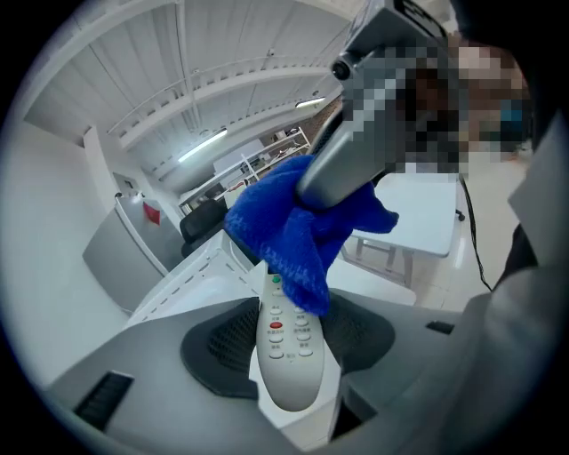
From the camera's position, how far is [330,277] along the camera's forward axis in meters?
0.369

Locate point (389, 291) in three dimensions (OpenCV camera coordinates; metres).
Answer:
(0.229, 0.150, 0.236)

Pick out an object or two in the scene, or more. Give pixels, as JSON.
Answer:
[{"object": "blue cloth", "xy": [298, 227]}, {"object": "white remote control", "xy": [289, 356]}]

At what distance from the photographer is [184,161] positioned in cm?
271.5

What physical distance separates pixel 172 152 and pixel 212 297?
355.8cm

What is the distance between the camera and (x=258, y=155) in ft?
10.935

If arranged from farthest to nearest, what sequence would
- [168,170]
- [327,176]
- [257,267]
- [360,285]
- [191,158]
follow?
[191,158]
[168,170]
[257,267]
[360,285]
[327,176]

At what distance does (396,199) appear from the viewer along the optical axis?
0.507 meters

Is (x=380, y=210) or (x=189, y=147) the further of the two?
(x=189, y=147)

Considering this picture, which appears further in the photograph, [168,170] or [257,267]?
[168,170]

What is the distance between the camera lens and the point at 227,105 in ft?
6.774

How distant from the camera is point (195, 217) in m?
0.818

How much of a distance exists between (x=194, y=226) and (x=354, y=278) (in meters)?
0.946

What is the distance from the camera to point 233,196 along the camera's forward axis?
139.3 cm

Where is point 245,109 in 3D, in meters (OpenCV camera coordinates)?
(-0.998, -2.802, 2.600)

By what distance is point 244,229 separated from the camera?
0.284 ft

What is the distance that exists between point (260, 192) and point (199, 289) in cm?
28.0

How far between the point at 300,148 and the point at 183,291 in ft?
14.056
